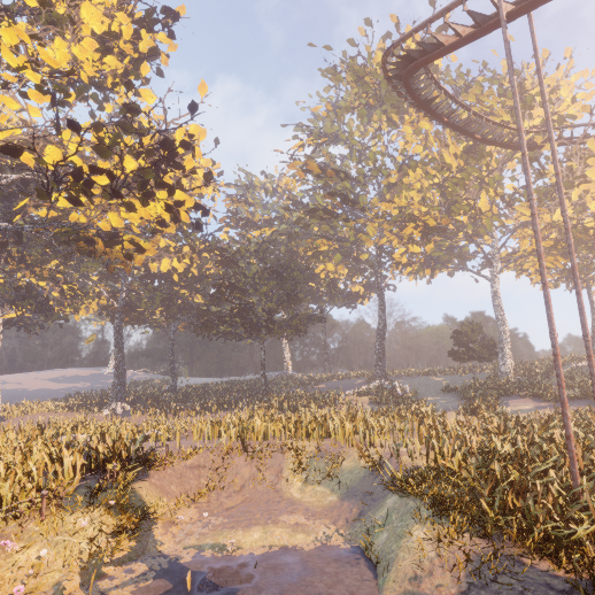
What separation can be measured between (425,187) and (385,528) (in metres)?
32.8

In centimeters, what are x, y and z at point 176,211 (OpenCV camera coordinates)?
(-722, -510, 2258)

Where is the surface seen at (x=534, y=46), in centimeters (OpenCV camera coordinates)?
(841, -886, 1299)

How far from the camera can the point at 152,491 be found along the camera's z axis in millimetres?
12274

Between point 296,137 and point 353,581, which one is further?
point 296,137

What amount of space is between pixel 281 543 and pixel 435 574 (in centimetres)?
441

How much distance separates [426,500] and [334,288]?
4365cm

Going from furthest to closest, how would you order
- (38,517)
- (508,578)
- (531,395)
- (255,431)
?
(531,395), (255,431), (38,517), (508,578)

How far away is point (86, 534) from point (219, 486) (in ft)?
15.8

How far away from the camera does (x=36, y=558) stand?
888 cm

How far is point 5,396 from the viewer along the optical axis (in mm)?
59371

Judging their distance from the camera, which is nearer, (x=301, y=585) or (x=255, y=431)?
(x=301, y=585)

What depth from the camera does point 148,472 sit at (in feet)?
42.3

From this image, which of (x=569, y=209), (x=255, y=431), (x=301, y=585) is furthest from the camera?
(x=569, y=209)

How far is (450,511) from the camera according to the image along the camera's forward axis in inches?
331

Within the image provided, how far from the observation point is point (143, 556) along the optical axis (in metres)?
9.76

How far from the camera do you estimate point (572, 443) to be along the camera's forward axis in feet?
29.1

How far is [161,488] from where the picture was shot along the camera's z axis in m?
12.6

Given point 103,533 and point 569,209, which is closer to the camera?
point 103,533

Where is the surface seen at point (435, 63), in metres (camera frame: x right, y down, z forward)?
(16.11, -26.99, 42.92)

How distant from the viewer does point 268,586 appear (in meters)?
8.03

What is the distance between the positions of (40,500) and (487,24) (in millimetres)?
21381

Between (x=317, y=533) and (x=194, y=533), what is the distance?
3.60 metres
